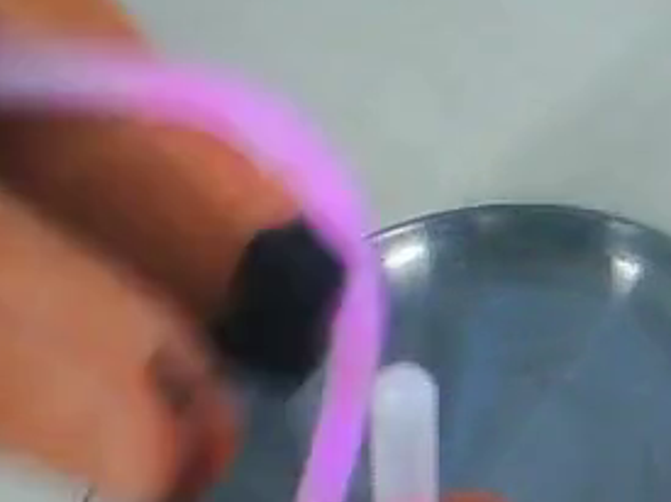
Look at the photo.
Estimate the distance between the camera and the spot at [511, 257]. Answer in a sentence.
The distance from the camera to the spot at [511, 257] is 39.9 cm.
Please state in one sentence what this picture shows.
The picture shows a blurry close-up of a curved pink strip and a dark object beside orange-brown shapes at the left, with a round, shiny grey dish and a white, round-ended object on the right.
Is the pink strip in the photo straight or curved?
The pink strip is curved.
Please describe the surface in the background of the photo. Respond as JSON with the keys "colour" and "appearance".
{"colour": "pale grey", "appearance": "plain and smooth"}
